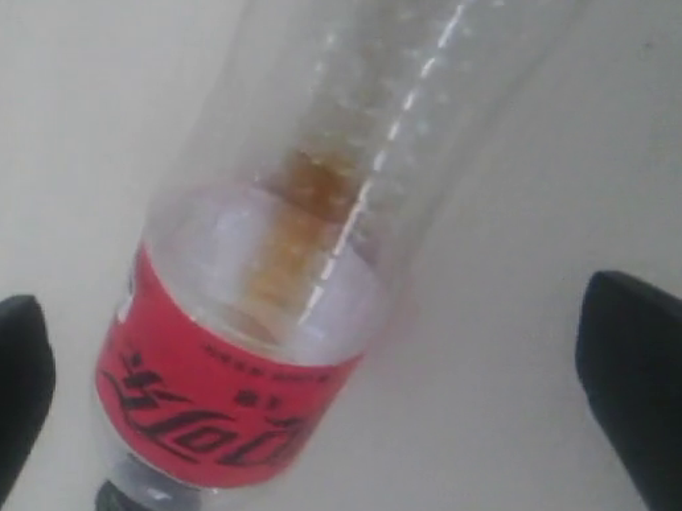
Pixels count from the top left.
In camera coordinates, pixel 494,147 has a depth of 6.5 in.
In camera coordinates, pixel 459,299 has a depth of 7.2 in.
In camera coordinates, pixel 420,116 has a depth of 6.5 in.
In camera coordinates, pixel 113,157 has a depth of 8.2 in.
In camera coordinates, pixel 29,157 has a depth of 8.8 in.
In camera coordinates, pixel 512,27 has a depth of 6.0 in.
